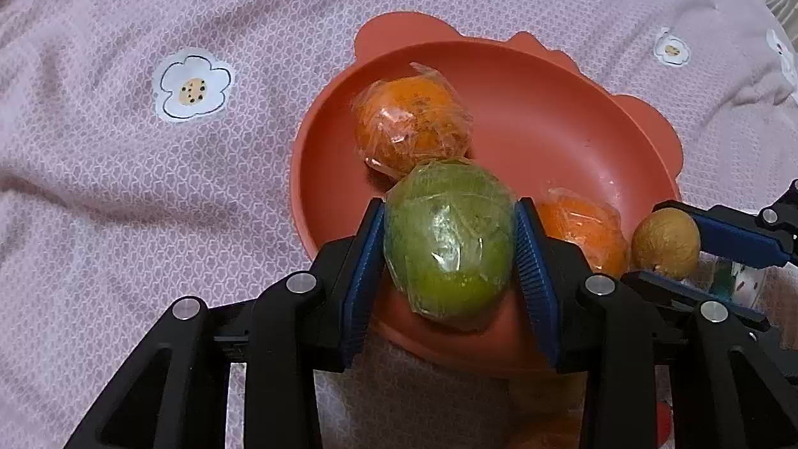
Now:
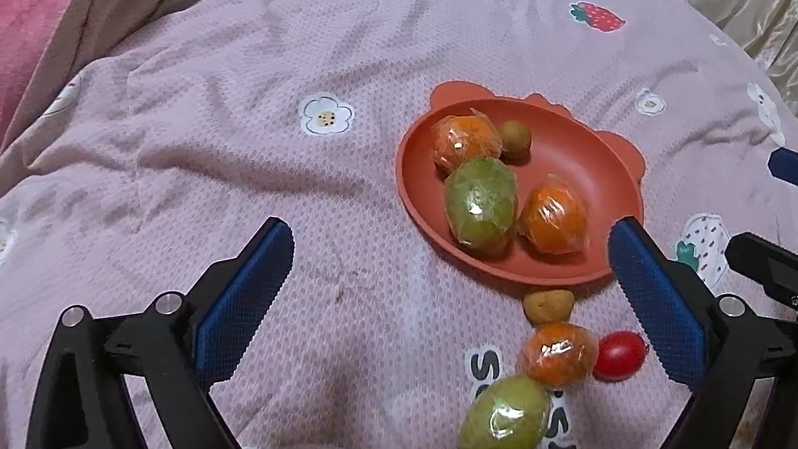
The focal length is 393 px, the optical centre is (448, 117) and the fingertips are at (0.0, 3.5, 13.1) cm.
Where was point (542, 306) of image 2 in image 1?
[539, 396]
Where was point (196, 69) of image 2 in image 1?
[38, 36]
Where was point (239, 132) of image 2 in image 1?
[71, 131]
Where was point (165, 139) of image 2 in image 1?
out of view
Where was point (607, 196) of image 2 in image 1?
[633, 198]
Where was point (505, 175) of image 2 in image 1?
[494, 186]
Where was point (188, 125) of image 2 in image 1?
[11, 130]
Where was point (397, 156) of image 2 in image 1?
[294, 156]
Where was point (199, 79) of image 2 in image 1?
[32, 53]
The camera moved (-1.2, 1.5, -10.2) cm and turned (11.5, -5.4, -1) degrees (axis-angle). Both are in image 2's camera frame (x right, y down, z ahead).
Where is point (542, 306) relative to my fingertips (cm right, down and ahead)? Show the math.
Match in image 1: (539, 396)
Lens distortion: too large to triangulate
Depth by eye ≈ 18.3 cm
Right of the camera ≈ 4.8 cm
Down from the camera ≈ 9.8 cm
Offset = (right, down, depth) - fingertips = (4.8, 9.8, 18.3) - (0.0, 3.5, 13.1) = (4.8, 6.3, 5.2) cm
If I closed now, would that point be between the fingertips? no
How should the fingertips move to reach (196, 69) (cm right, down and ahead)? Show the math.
Match in image 1: (38, 36)
Lens distortion: too large to triangulate
Depth by eye ≈ 23.6 cm
Right of the camera ≈ -17.9 cm
Down from the camera ≈ -3.4 cm
Offset = (right, down, depth) - fingertips = (-17.9, -3.4, 23.6) - (0.0, 3.5, 13.1) = (-17.9, -6.9, 10.5) cm
If I closed now, would that point be between the fingertips? no
